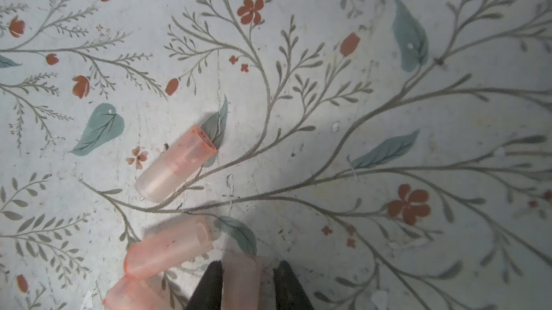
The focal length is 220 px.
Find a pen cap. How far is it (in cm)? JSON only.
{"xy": [191, 152], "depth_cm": 9.1}
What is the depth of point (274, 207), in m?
0.10
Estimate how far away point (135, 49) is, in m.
0.11
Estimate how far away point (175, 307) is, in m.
0.10
